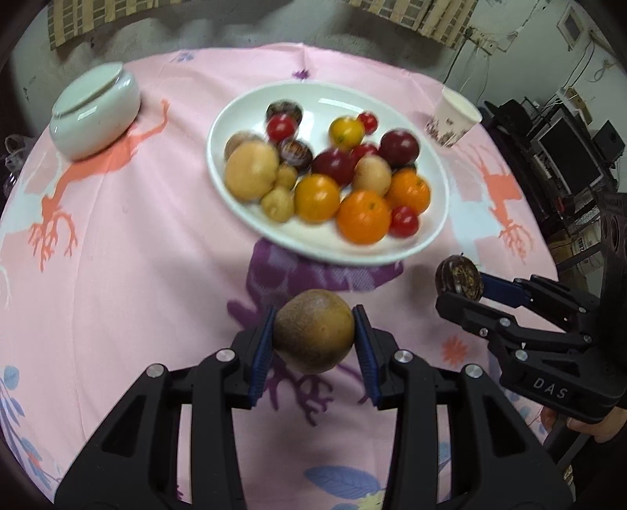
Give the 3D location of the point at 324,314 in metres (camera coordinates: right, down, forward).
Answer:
(0.005, 0.028, 0.102)

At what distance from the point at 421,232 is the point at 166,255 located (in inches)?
8.81

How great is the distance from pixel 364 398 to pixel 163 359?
15.5 cm

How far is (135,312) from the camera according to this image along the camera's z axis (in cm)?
14.4

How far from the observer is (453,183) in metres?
0.28

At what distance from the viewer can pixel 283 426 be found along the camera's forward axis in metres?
0.14

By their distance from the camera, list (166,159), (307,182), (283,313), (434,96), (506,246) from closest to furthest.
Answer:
(283,313) < (307,182) < (166,159) < (506,246) < (434,96)

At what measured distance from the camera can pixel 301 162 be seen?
205mm

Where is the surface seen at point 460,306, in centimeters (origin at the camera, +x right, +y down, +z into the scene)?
(8.9, 3.4, 12.4)

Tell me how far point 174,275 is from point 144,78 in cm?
34.9

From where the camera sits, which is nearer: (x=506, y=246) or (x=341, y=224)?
(x=341, y=224)

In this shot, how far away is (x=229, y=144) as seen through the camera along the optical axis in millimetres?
188

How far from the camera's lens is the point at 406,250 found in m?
0.18

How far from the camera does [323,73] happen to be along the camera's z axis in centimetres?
31.7

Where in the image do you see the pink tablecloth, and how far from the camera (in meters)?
(137, 243), 0.164 meters

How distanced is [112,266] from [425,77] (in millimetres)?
676

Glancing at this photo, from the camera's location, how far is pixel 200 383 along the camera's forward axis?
61 mm
